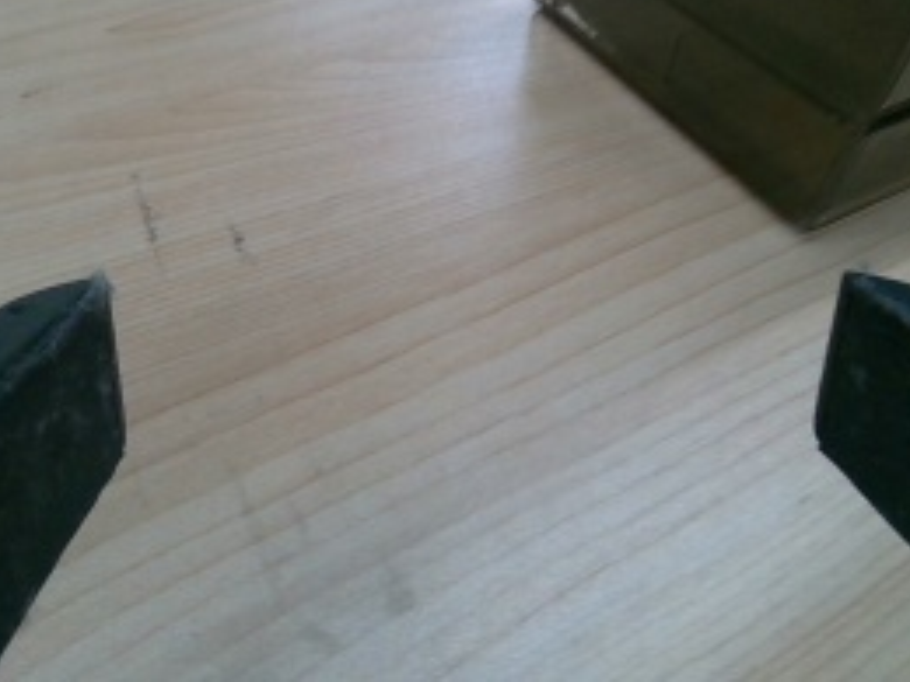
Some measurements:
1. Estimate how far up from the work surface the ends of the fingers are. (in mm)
59 millimetres
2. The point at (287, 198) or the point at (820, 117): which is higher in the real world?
the point at (820, 117)
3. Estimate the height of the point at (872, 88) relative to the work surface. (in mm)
46 millimetres
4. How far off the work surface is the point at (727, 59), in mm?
30 millimetres
